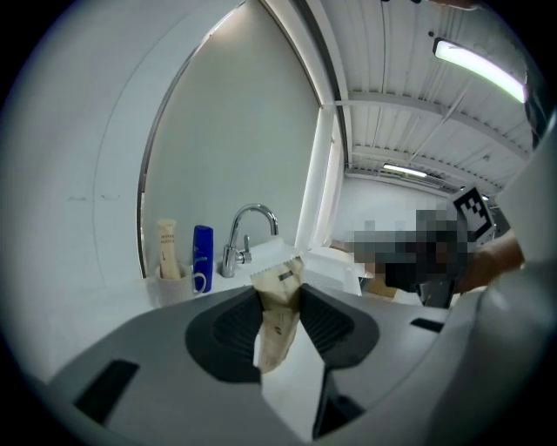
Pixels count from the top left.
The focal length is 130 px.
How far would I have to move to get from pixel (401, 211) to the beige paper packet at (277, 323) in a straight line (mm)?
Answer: Roughly 4879 mm
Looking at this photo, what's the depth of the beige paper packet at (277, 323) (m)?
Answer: Roughly 0.095 m
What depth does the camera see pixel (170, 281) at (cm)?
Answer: Roughly 19.4 cm
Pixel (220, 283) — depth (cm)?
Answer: Roughly 36.8 cm
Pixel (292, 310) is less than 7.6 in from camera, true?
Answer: Yep
